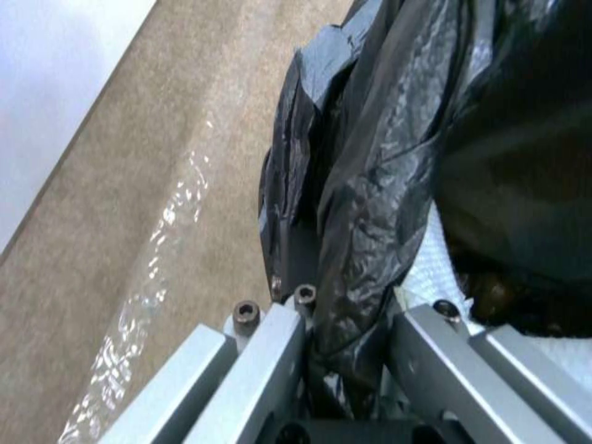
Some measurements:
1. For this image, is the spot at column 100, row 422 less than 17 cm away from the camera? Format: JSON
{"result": false}
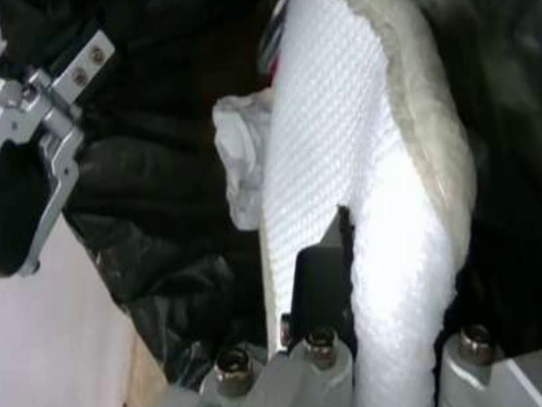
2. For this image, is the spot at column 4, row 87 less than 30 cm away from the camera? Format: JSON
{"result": true}
